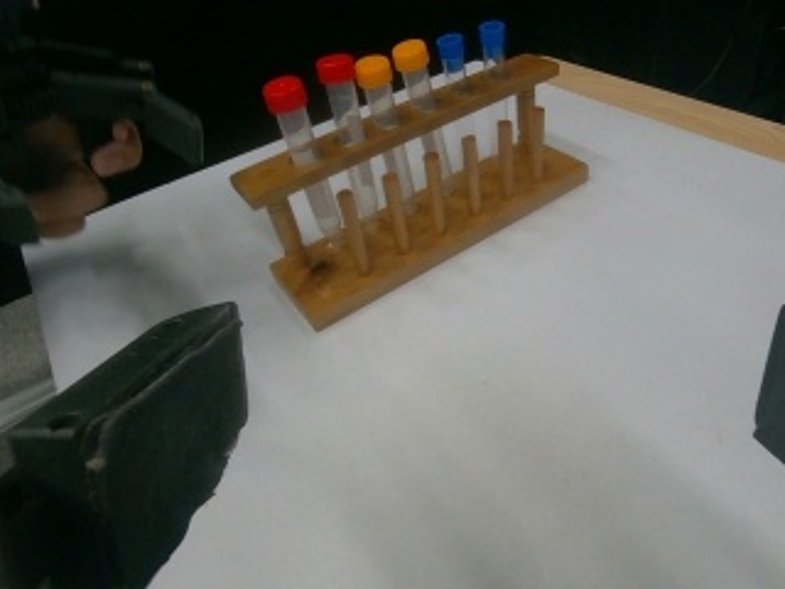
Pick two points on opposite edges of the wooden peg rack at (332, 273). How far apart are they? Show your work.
Physical size ≈ 20.2 cm
Opposite edges: (283, 248), (544, 128)
Size in the image = √((544 − 283)² + (248 − 128)²) = 287 px
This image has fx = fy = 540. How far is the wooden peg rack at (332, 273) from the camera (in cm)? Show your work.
Depth = focal length × physical size / size in the image = 540 × 20.2 / 287 = 38.0 cm
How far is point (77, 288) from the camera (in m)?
0.393
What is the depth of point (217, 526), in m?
0.243
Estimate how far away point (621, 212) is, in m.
0.384
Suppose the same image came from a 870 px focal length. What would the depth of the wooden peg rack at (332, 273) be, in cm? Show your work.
Depth = focal length × physical size / size in the image = 870 × 20.2 / 287 = 61.2 cm
